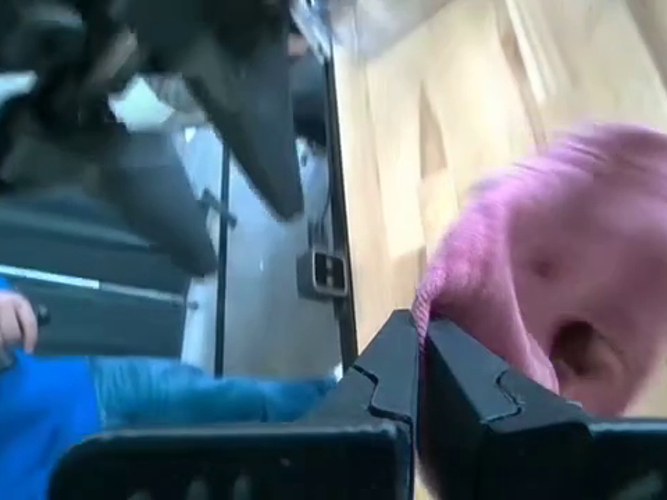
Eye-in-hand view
distance from camera to point x=652, y=85? No need to be exact.
approximately 12 inches
What's the depth to point x=346, y=327? No need to be exact.
approximately 18 inches
Using depth, how far is point x=34, y=122 from point x=348, y=253? No need to be exact.
approximately 14 inches
How much farther from the viewer is point x=285, y=252 than point x=348, y=253? No need to be exact.
approximately 57 inches
